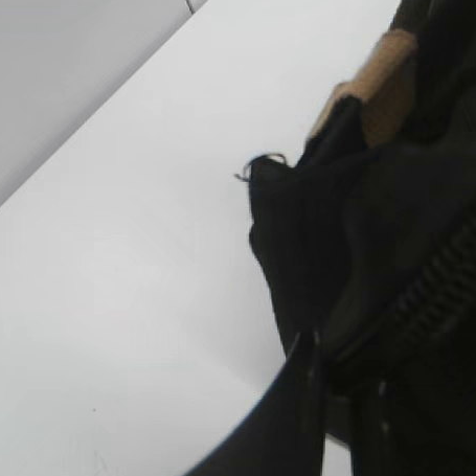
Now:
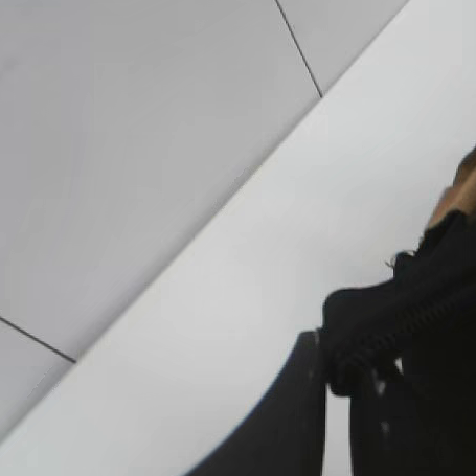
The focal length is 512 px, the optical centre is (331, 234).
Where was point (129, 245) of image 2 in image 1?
out of view
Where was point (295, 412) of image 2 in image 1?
on the gripper
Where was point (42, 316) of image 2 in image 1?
out of view
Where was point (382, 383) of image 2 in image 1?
on the gripper
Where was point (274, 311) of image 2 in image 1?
[133, 301]
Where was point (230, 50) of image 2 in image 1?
out of view
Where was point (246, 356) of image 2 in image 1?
[96, 363]
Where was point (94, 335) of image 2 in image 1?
out of view
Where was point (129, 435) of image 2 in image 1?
out of view
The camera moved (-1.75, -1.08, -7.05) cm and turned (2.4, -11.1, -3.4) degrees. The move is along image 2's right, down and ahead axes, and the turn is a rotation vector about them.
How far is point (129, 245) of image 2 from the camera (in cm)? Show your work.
Same point in image 1: out of view, so can't triangulate
Estimated depth ≈ 51.1 cm
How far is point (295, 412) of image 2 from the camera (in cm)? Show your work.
Same point in image 1: it moves with the camera, so can't triangulate
Estimated depth ≈ 8.3 cm
